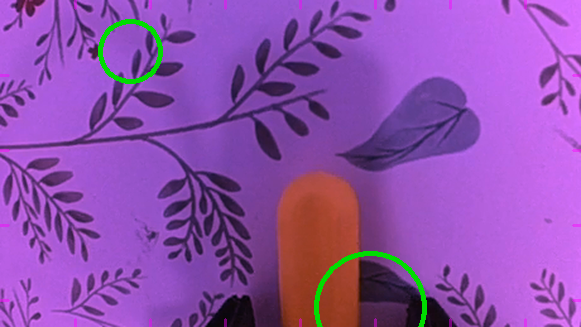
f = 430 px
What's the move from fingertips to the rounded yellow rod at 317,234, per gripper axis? 0.003 m to the left, 0.025 m up, 0.003 m forward
